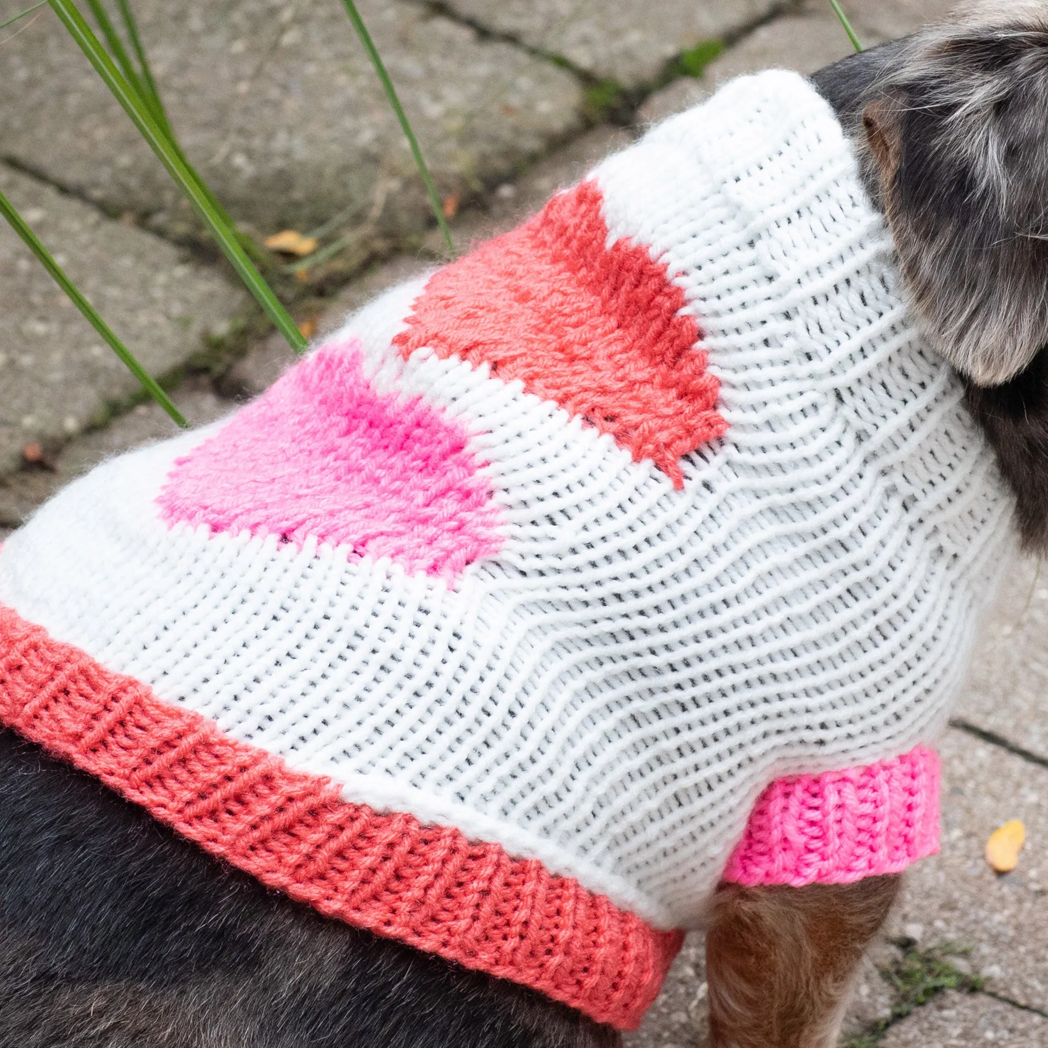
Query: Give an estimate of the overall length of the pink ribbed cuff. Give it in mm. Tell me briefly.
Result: Physically, the pink ribbed cuff is about 63 mm in length.
